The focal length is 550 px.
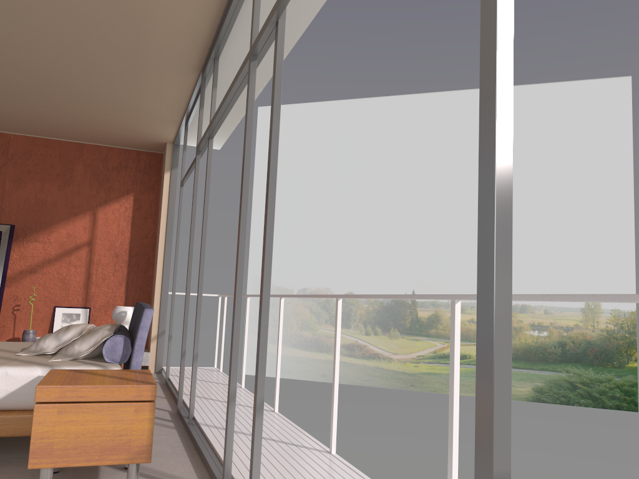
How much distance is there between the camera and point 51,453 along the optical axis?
2651 millimetres

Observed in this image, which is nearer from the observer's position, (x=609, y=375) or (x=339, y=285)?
(x=609, y=375)

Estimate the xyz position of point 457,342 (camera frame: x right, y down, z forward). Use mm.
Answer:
(588, 437, 2354)

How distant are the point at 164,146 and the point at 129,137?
0.54 m

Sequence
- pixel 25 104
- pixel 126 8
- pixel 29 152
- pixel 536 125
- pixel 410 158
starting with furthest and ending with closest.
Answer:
pixel 410 158
pixel 536 125
pixel 29 152
pixel 25 104
pixel 126 8

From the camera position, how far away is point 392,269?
23638mm

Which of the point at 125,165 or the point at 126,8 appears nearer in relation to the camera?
the point at 126,8

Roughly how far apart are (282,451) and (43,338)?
194 cm

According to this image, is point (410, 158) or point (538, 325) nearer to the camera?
point (538, 325)

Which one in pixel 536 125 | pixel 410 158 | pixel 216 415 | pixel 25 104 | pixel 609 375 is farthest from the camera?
pixel 410 158

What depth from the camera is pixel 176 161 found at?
7719 millimetres

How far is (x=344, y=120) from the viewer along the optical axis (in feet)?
82.8

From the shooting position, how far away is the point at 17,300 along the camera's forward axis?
24.4ft

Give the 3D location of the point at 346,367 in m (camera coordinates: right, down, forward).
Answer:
(1.14, 5.48, 23.77)

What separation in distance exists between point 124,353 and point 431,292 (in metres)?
20.3

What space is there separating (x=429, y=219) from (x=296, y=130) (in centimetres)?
758

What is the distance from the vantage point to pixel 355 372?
930 inches

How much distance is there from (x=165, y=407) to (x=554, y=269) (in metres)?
19.5

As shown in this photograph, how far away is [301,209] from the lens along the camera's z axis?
83.2ft

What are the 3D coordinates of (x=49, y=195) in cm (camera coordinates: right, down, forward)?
(-374, -61, 768)

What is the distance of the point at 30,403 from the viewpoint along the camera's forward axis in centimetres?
327

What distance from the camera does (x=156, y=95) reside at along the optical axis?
5944mm

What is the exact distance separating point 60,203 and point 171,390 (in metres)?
3.53
